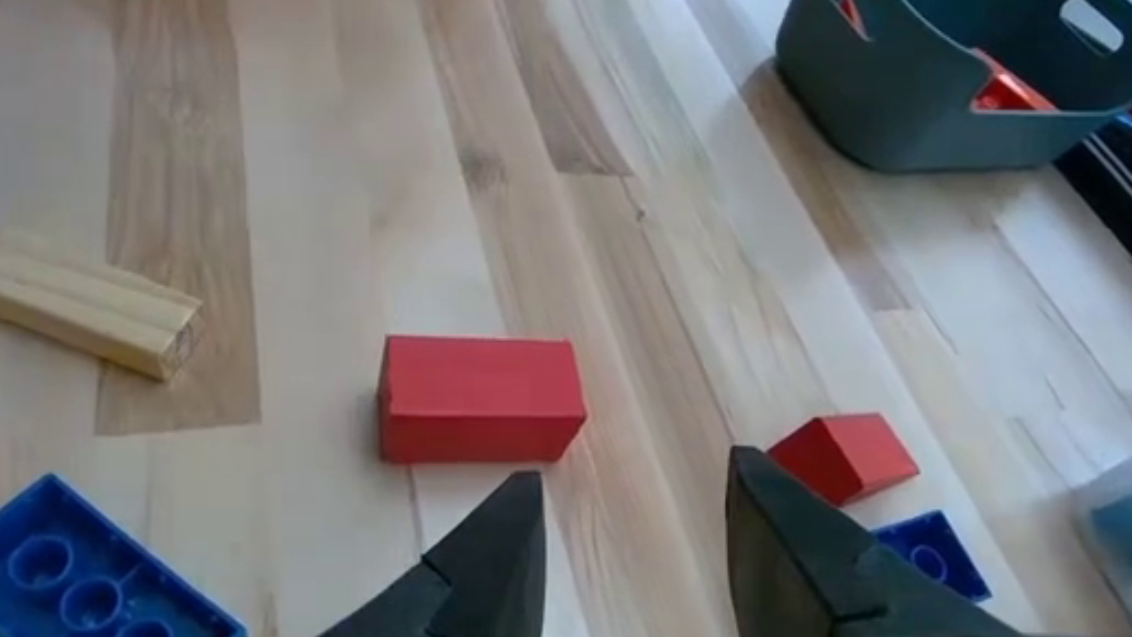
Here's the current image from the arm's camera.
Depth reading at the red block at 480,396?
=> 21.2 cm
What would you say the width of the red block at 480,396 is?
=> 3.9 cm
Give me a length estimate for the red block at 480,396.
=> 6.2 cm
